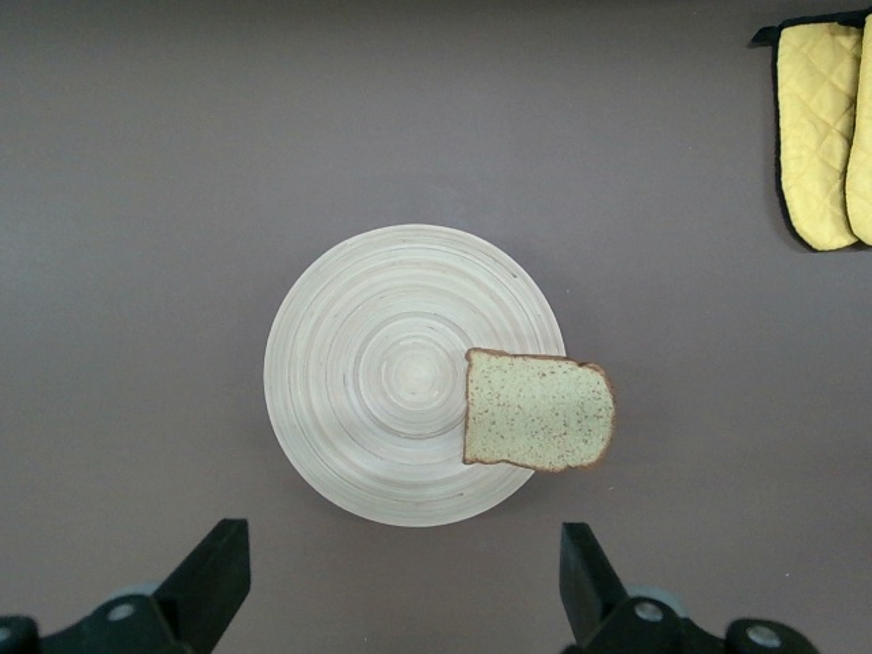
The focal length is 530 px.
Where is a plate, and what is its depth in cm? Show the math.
Position in the image: (374, 333)
Edge pixels: (369, 519), (448, 229)
Size in the image = √((448 - 369)² + (519 - 229)²) = 301 px
Actual size ≈ 30.0 cm
Depth = focal length · actual size / size in the image = 530 · 30.0 / 301 = 52.8 cm
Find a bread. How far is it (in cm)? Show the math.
Position in the image: (540, 412)
Edge pixels: (468, 405), (613, 420)
Size in the image = √((613 - 468)² + (420 - 405)²) = 146 px
Actual size ≈ 13.7 cm
Depth = focal length · actual size / size in the image = 530 · 13.7 / 146 = 49.7 cm
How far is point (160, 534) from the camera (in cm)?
56.7
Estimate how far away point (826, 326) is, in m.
0.540
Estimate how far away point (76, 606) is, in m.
0.571
